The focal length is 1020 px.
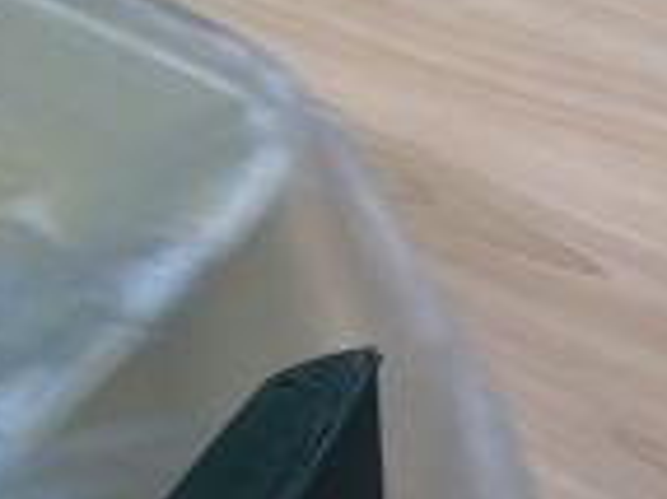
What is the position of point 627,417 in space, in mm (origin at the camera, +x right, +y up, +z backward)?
(88, -50, -294)

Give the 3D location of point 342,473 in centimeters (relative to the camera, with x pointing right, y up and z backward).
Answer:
(0.1, -1.9, -8.9)

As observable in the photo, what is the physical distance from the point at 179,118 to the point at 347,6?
0.883ft

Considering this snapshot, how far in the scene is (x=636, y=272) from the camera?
33.0 cm

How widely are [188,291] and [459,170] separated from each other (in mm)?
219

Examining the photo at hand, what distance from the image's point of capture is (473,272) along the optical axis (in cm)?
34.5

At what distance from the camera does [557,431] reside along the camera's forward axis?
0.30 meters

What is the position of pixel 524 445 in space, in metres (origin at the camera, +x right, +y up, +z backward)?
(0.056, -0.058, -0.296)

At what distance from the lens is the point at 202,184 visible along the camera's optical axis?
18.7 centimetres

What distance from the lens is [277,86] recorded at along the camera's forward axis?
0.19 metres

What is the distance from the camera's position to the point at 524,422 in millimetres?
301

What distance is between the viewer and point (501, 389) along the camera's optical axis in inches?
12.23

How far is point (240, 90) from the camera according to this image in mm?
191

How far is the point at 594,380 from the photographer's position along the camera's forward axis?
306 millimetres
